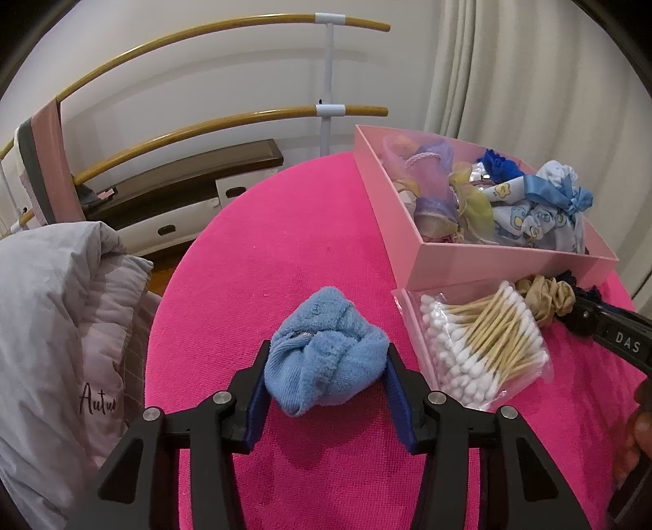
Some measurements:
**Question:** How much is the distance from the spot at pixel (x=329, y=430) to the spot at pixel (x=440, y=86)? Measure in millimetres. Roughly is fine. Leave out the unit.
**Answer:** 1524

**Question:** Where along the depth axis is the spot at pixel (x=329, y=430), counting from the camera? Measure in millimetres. Roughly is fine. Leave out the unit.
**Answer:** 106

**Question:** The spot at pixel (x=283, y=388) further away than the spot at pixel (x=307, y=66)? Yes or no?
**Answer:** No.

**Question:** How far away from the viewer does the spot at pixel (x=227, y=241) sit? Measure in millimetres. Roughly is fine. Leave out the unit.
**Answer:** 187

**Question:** How far is the spot at pixel (x=401, y=371) from where the picture was taken? Measure in millimetres. Roughly is fine. Leave out the unit.
**Answer:** 89

